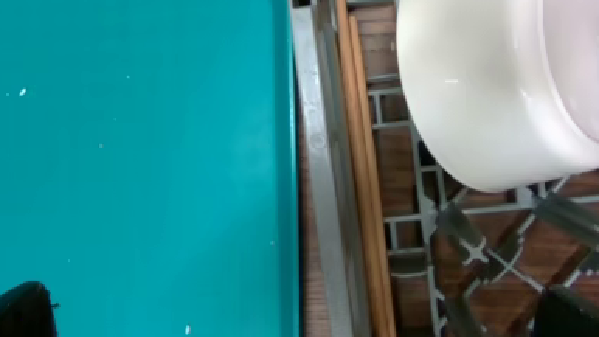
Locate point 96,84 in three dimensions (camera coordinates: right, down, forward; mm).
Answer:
(-129, -53, 315)

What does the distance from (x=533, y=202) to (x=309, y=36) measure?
15.9 cm

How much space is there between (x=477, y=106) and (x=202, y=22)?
0.186 meters

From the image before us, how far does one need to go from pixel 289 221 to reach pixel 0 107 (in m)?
0.204

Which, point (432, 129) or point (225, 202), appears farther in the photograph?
point (225, 202)

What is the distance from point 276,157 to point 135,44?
11.4cm

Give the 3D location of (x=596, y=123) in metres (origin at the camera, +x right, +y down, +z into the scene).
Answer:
(0.108, -0.017, 0.184)

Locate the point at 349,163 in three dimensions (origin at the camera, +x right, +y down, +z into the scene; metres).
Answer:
(0.025, -0.003, 0.256)

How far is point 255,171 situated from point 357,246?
8.5cm

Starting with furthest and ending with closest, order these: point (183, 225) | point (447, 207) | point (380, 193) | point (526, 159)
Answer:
point (183, 225) → point (380, 193) → point (447, 207) → point (526, 159)

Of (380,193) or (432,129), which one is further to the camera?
(380,193)

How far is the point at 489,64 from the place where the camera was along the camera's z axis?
0.563ft

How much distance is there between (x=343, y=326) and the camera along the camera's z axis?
0.683 feet

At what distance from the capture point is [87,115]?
0.317 m

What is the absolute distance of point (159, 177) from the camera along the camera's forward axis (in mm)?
316

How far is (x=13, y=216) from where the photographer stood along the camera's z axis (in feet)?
1.088

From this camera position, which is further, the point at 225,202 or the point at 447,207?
the point at 225,202

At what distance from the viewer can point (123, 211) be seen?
321 mm

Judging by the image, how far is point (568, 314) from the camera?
0.087m

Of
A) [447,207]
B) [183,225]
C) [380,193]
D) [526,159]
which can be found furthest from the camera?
[183,225]

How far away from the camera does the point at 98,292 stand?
0.330 metres

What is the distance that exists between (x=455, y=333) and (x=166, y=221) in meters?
0.179

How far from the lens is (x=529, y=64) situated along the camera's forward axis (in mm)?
166
